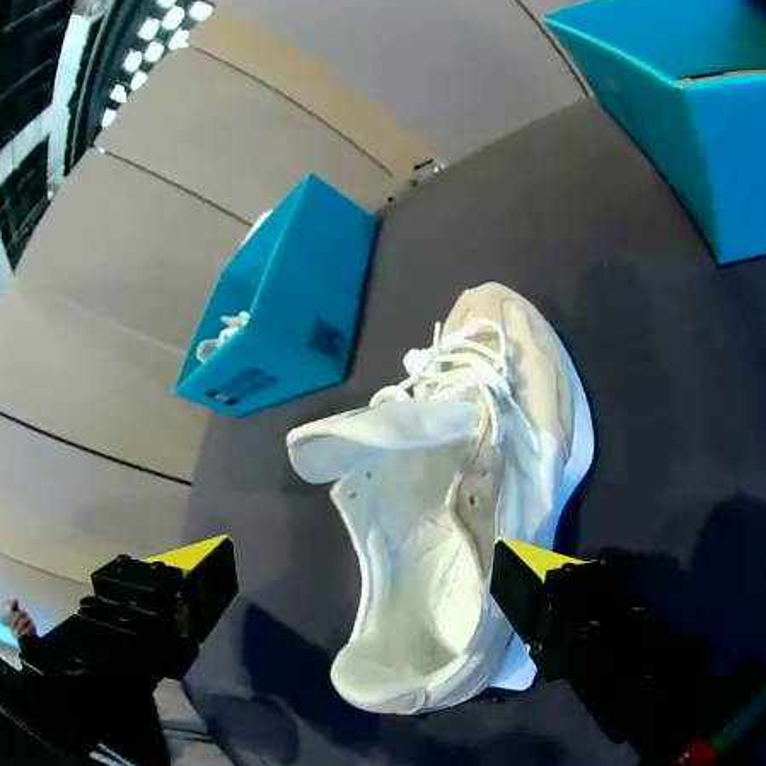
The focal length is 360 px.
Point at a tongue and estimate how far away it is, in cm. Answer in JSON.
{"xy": [313, 444], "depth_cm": 14.3}
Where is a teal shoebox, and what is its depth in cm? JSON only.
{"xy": [297, 273], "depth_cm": 40.8}
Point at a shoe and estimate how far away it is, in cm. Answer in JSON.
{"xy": [471, 452], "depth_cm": 15.0}
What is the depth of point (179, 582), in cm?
7.1
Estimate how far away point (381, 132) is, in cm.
171.3
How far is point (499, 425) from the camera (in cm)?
15.8
